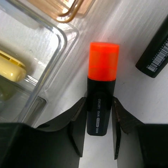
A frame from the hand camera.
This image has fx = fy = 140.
**Question:** Sideways adjustment for the pale yellow stick at (9, 68)?
**Answer:** Left 7.5 cm.

**Question:** What is the distance between the camera and the pale yellow stick at (9, 68)?
**Answer:** 11.5 cm.

